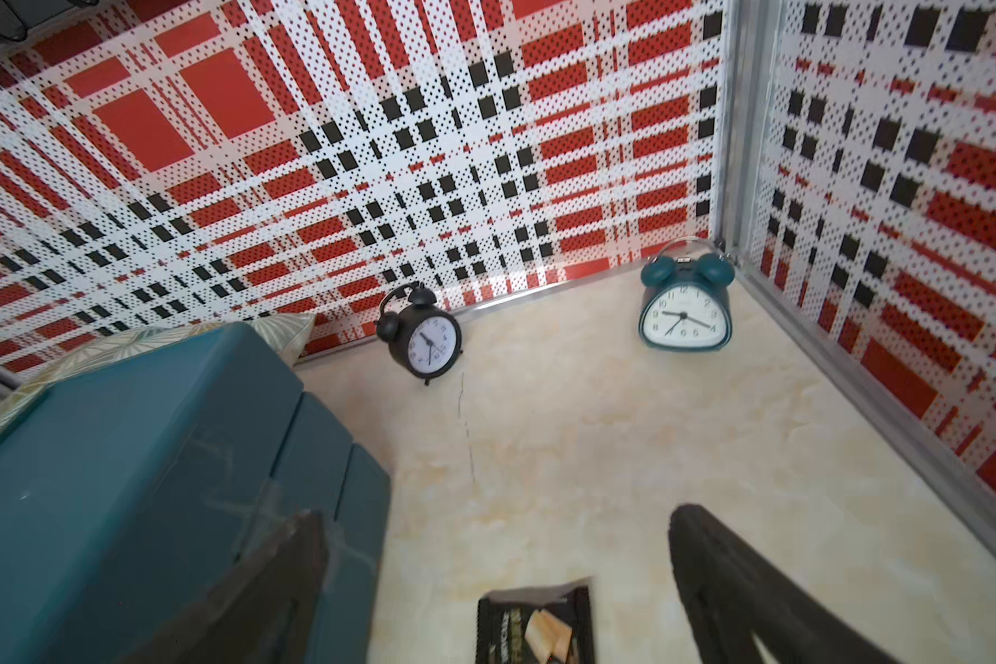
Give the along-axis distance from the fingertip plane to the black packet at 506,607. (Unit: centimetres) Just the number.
10.0

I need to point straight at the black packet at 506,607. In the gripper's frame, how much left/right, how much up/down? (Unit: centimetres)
right by 0.9 / down by 21.4

